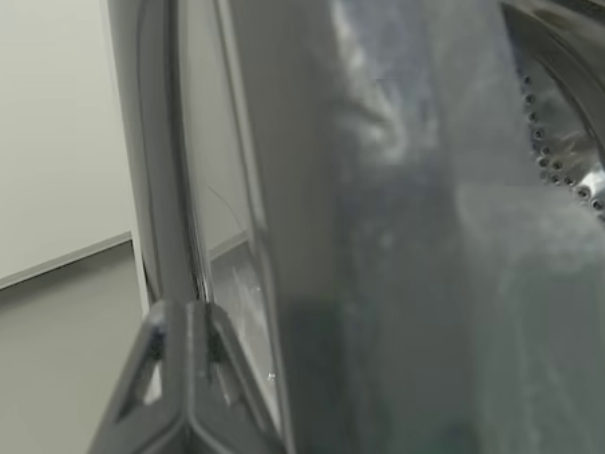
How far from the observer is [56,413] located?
34.44 inches

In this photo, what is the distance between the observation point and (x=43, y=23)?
3.626 ft

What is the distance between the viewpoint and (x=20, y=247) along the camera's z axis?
3.811ft

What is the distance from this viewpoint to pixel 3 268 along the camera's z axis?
1.147 m

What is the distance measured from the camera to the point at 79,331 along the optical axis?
3.579 feet

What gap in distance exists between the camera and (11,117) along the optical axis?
110.0cm

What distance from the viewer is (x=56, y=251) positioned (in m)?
1.214
